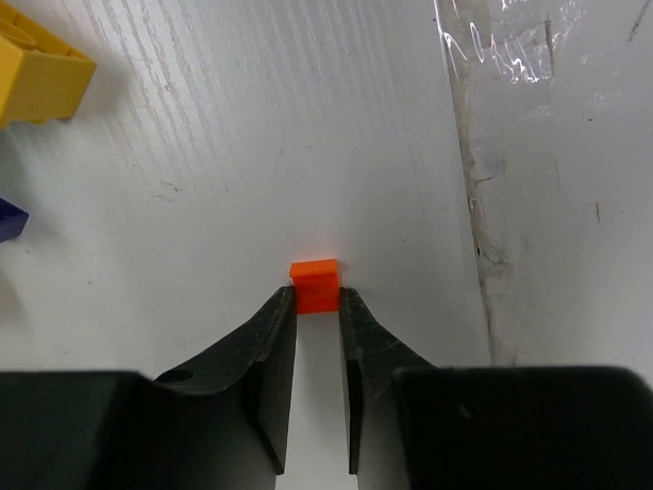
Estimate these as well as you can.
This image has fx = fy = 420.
Q1. Could you estimate how far the surface at (394,432) is from the camera? (in centimeters) Just the number.
A1. 3.5

Q2. Estimate the distance between the camera and the surface at (435,242). (in centimeters) Just the number.
A2. 14.1

Q3. Work out how far the surface at (613,88) is from the camera's viewpoint. (in centimeters) Just the number.
A3. 12.2

Q4. What's the z-distance of the surface at (130,49) from the camera? (in centimeters) Just the number.
A4. 12.4

Q5. Now find how far the surface at (31,77) is from the surface at (394,432). (in centimeters) Just the number.
A5. 12.0

Q6. Now find how far the surface at (130,49) is from the surface at (435,242). (in centimeters) Just the number.
A6. 11.2

